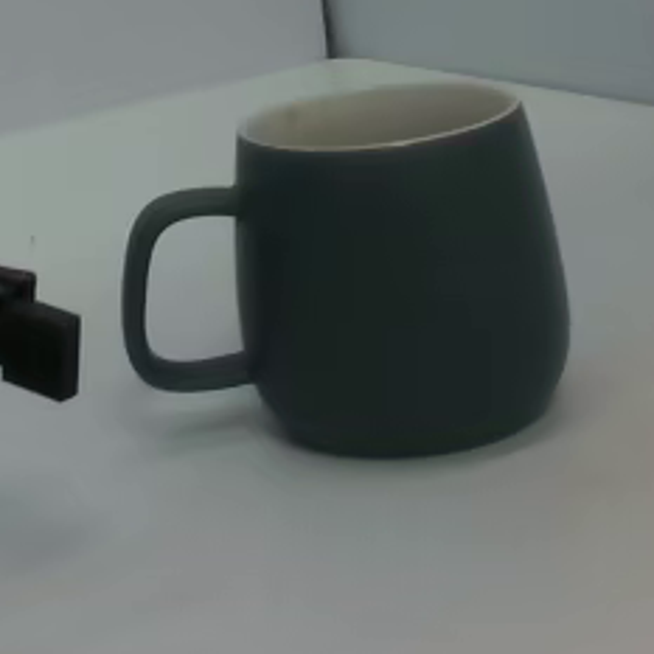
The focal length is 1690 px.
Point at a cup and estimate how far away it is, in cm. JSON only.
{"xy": [402, 298], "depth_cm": 45.9}
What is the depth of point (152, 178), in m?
0.808
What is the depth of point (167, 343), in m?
0.578
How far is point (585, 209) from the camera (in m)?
0.669
